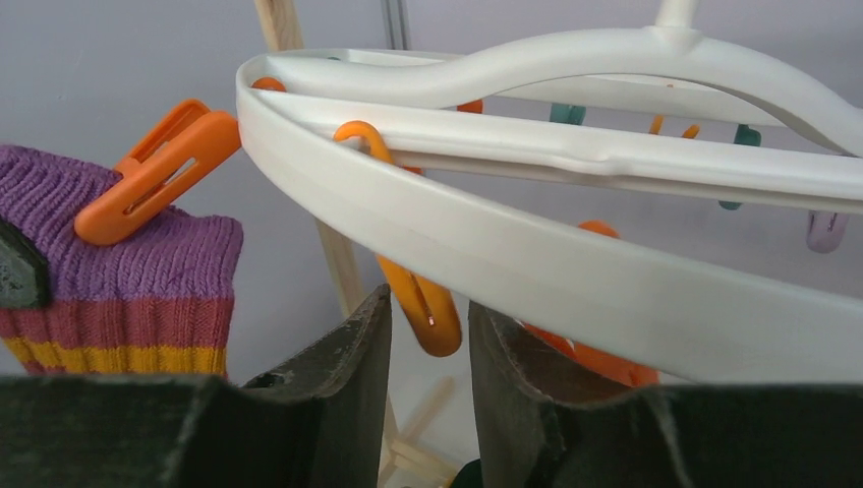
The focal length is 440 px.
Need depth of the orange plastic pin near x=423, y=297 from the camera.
The orange plastic pin near x=423, y=297 sits about 11.5 cm away.
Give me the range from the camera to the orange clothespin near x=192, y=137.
Around 13.9 cm.
